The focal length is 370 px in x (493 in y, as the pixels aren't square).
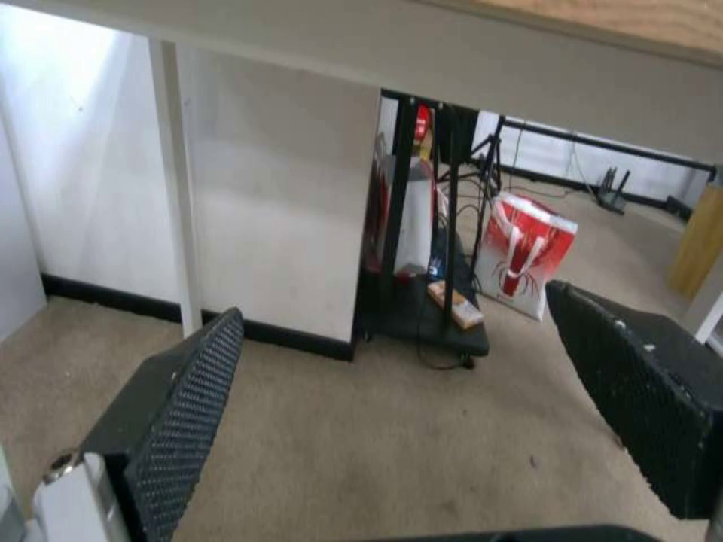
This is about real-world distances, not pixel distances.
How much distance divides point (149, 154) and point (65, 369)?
43.4 centimetres

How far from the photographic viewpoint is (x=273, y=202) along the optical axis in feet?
2.890

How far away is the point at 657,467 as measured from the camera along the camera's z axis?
0.075 metres

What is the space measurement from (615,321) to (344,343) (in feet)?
3.105

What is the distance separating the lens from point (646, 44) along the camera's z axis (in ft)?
0.533

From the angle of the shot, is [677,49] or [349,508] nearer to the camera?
[677,49]

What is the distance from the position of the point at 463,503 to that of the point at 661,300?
1.481 meters

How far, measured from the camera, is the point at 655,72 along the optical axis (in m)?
0.182

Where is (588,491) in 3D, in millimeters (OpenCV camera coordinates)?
(527, 375, 855)

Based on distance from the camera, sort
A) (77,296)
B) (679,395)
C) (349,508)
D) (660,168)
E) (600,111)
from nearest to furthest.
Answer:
(679,395) < (600,111) < (349,508) < (77,296) < (660,168)

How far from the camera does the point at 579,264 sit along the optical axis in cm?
180.9

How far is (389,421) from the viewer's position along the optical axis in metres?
0.907

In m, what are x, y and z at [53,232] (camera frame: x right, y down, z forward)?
(-0.826, -0.093, 0.961)

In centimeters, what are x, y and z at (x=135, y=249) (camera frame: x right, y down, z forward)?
(-60.3, -5.8, 96.3)

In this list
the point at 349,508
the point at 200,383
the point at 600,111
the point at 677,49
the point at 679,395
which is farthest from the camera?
the point at 349,508

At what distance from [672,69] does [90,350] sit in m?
1.138

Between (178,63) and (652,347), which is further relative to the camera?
(178,63)

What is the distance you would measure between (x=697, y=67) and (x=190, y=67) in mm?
849

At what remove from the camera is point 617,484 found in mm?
882

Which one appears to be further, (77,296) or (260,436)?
(77,296)

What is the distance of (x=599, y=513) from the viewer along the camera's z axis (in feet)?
2.673

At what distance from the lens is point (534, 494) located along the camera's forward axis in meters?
0.826

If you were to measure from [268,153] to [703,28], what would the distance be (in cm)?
78.5
